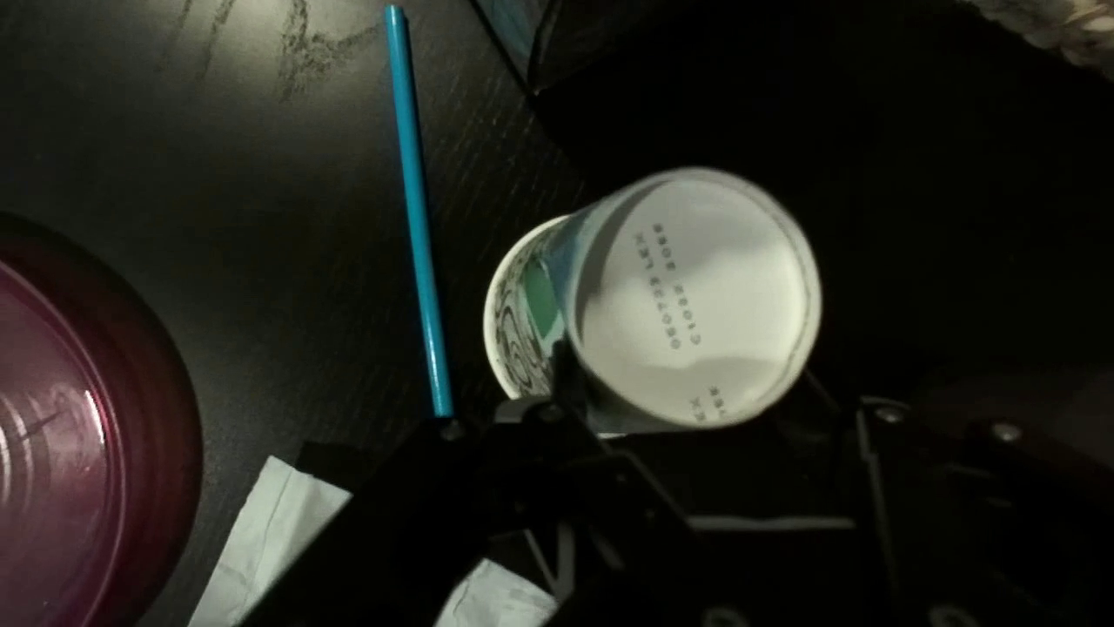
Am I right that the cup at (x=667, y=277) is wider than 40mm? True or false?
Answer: true
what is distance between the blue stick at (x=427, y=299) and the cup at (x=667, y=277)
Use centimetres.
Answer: 12cm
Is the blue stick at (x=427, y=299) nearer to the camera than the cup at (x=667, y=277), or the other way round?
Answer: the cup
